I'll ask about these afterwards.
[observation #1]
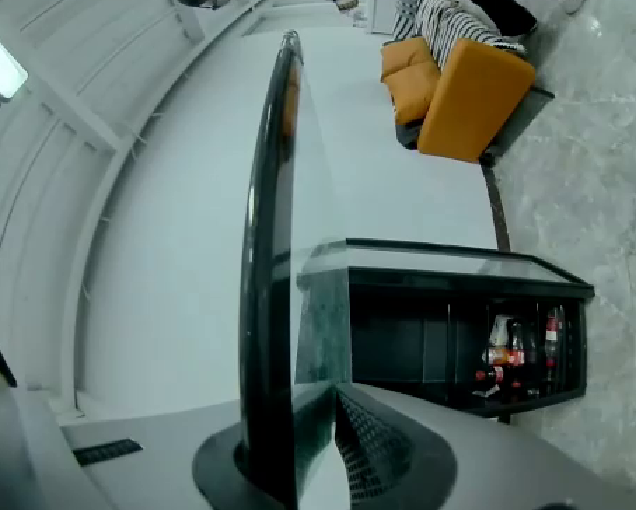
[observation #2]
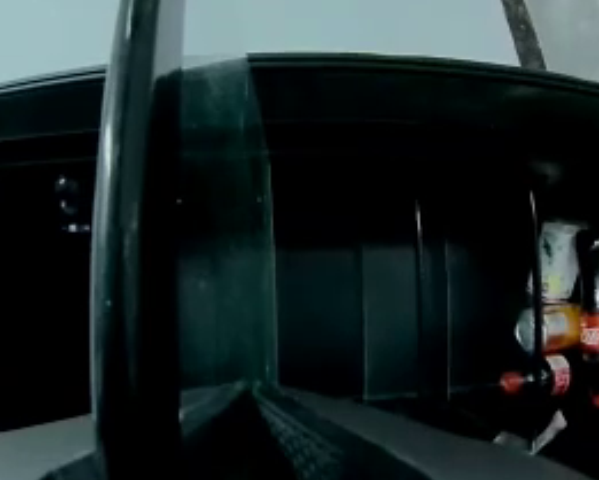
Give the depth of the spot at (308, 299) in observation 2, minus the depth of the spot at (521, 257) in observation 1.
-18.8 centimeters
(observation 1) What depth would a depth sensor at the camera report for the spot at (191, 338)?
Approximately 91.3 centimeters
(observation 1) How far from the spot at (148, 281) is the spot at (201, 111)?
Approximately 140.5 centimeters
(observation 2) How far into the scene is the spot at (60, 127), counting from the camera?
Approximately 21.1 centimeters
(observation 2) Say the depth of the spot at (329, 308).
Approximately 53.1 centimeters
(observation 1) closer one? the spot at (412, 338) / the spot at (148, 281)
The spot at (412, 338)
